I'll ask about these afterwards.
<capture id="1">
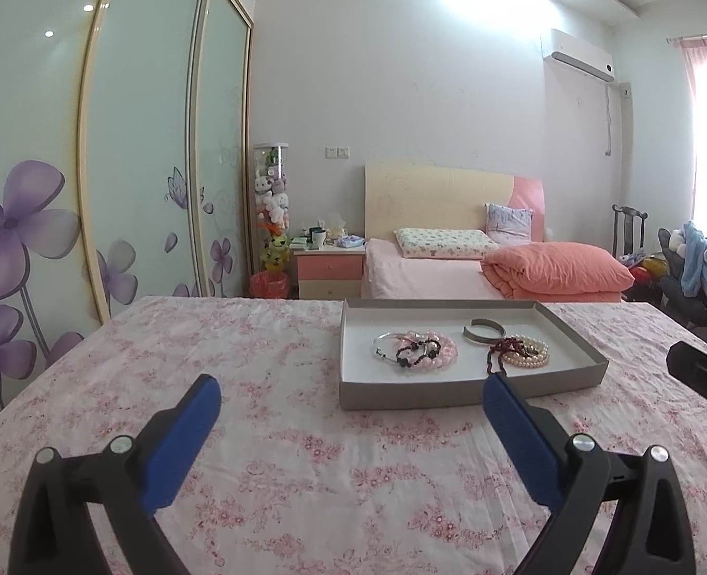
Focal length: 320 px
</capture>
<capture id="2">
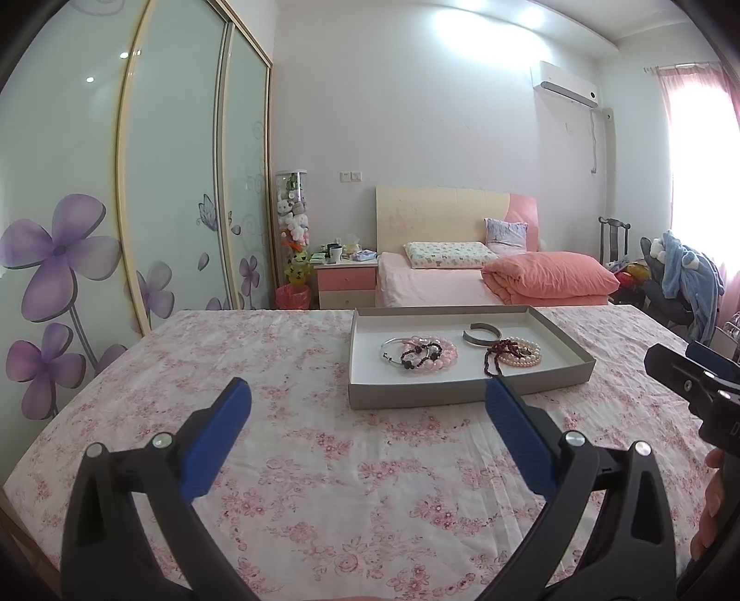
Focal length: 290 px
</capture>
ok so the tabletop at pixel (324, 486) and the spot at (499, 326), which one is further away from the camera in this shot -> The spot at (499, 326)
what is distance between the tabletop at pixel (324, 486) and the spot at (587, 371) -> 1.1 feet
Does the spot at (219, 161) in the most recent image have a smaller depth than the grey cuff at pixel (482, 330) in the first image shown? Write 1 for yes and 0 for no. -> 0
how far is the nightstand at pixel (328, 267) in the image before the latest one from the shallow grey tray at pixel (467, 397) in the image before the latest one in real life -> 6.0 feet
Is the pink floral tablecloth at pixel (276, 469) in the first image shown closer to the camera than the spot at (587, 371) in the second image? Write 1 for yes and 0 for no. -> 1
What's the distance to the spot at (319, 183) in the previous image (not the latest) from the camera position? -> 7.4 feet
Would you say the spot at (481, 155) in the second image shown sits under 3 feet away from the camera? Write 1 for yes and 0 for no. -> 0
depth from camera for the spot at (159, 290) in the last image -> 3.0 feet
